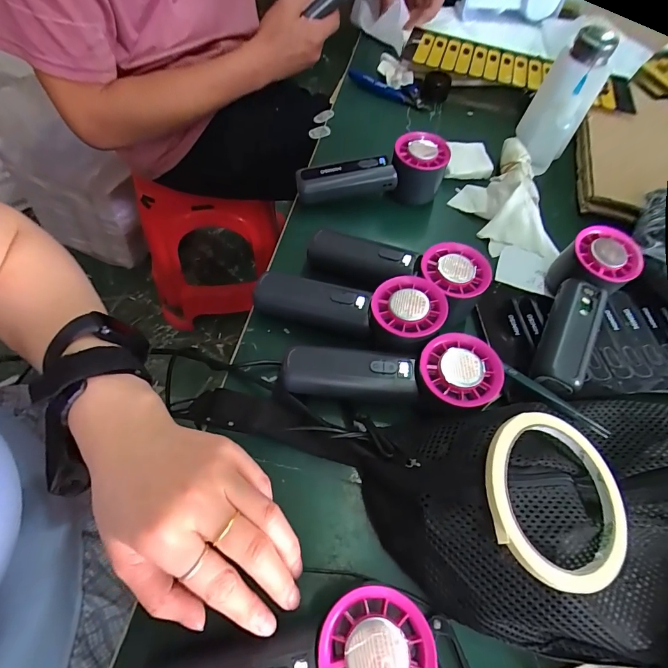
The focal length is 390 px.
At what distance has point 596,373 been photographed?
33.3cm

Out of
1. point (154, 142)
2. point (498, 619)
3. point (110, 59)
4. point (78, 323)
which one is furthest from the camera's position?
point (154, 142)

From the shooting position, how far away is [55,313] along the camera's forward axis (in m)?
0.276

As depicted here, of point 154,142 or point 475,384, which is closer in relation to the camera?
point 475,384

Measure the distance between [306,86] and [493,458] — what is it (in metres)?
0.602

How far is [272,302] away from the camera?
32.6 cm

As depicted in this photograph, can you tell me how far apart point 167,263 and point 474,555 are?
34.59 inches

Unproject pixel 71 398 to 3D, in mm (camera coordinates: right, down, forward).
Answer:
(-157, 39, 230)

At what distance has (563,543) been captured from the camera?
221mm

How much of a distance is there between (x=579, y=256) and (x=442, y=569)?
0.912 feet

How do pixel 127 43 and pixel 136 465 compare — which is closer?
pixel 136 465

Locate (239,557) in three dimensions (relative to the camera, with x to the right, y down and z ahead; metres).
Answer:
(-0.046, 0.109, 0.188)

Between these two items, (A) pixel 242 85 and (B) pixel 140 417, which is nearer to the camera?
(B) pixel 140 417

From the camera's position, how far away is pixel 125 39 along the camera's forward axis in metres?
0.504

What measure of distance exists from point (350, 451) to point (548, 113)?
43.5 cm

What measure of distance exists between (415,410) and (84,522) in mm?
278

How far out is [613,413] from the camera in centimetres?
28.5

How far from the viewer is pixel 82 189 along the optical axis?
89.1cm

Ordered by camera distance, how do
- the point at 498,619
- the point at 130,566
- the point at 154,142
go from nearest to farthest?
the point at 130,566 → the point at 498,619 → the point at 154,142

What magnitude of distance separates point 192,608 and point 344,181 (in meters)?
0.371

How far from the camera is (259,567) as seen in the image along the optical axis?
190 mm

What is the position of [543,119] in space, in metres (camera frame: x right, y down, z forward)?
(0.239, -0.244, 0.442)

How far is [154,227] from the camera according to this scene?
0.828 metres
